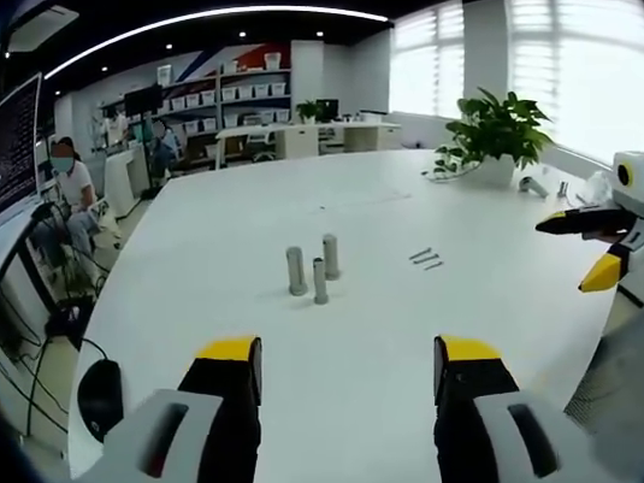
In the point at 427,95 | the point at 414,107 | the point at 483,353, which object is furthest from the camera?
the point at 414,107

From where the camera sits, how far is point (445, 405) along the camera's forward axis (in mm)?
64

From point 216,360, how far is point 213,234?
456 millimetres

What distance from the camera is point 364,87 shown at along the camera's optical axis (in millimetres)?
4585

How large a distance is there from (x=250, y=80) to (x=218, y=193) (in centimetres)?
485.7

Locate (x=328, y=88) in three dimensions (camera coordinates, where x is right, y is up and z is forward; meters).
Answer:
(0.078, 3.365, 4.911)

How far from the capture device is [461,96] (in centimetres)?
246.4

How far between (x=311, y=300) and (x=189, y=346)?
0.17m

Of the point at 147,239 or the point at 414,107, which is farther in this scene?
the point at 414,107

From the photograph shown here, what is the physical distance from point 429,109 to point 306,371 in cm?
384.2

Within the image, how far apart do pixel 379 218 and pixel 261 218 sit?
259 mm

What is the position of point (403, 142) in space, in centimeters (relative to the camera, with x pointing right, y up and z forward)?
(129.2, 157.1, 369.8)

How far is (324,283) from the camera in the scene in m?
0.31

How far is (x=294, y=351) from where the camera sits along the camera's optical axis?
25.8 centimetres

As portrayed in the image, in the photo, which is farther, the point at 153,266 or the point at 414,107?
the point at 414,107

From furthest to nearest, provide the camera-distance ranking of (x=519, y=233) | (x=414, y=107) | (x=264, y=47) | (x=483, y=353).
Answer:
(x=264, y=47), (x=414, y=107), (x=519, y=233), (x=483, y=353)

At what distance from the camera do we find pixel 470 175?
798 mm

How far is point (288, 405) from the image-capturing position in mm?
201

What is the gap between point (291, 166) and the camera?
980mm

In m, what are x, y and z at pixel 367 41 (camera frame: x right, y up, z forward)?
(0.858, 4.107, 4.004)

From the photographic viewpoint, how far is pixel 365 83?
4.50 m

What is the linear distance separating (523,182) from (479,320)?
2.561 feet

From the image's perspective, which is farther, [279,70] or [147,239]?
[279,70]
